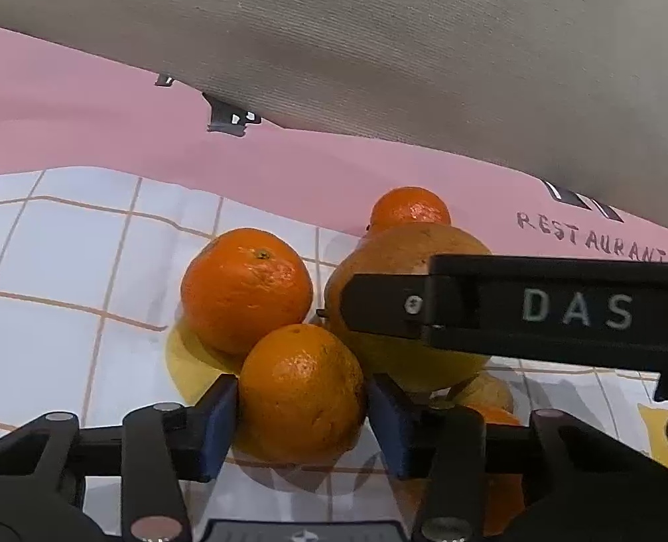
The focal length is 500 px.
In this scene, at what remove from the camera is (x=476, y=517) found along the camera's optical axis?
0.064 meters

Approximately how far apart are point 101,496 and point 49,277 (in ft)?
0.292

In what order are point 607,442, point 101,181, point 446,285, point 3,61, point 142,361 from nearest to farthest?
point 607,442, point 446,285, point 142,361, point 101,181, point 3,61

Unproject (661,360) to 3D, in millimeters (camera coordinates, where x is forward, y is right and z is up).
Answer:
(69, 55, -15)

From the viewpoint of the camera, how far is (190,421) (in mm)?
106

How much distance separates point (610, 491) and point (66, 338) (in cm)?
16.9

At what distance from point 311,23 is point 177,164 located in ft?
0.489

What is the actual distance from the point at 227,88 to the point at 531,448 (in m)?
0.299

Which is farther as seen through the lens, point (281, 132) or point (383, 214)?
point (281, 132)

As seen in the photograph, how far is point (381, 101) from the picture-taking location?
332mm

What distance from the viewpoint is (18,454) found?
0.076m

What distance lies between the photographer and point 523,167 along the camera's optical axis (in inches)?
14.58

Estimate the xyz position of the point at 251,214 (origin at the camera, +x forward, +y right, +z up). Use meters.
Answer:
(0.227, -0.039, 0.026)

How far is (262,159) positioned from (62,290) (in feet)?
0.401

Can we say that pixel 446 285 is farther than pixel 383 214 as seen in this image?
No

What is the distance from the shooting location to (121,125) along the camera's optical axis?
23.7cm

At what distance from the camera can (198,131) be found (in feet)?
0.806

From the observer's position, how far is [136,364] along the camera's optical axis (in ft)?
0.533

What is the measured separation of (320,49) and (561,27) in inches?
7.48

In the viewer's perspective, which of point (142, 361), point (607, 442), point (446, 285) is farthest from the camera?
point (142, 361)

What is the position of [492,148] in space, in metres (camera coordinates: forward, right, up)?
(0.359, 0.123, 0.094)

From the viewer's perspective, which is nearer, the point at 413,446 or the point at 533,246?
the point at 413,446

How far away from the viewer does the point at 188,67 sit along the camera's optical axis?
0.305 meters
